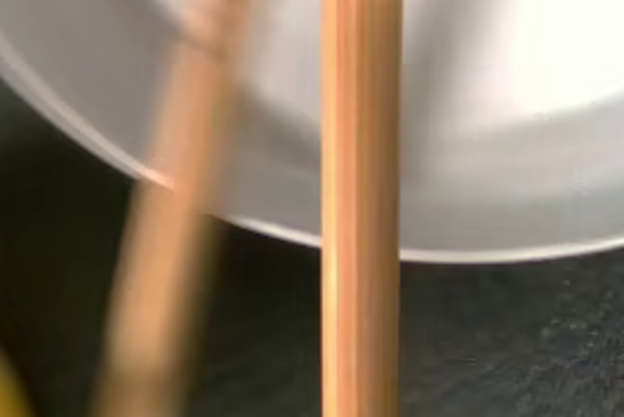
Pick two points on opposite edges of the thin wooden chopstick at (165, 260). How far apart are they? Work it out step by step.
Physical size ≈ 1.6 cm
Edge pixels: (122, 252), (205, 269)
Size in pixels = sqrt((205 - 122)^2 + (269 - 252)^2) = 85 px
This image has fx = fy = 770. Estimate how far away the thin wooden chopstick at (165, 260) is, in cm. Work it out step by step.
Depth = focal length * physical size / size in pixels = 770 * 1.6 / 85 = 14.5 cm
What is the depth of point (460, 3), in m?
0.12
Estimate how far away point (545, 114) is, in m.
0.12
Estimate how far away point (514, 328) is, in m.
0.12
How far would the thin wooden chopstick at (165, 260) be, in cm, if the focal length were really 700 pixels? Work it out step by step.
Depth = focal length * physical size / size in pixels = 700 * 1.6 / 85 = 13.2 cm
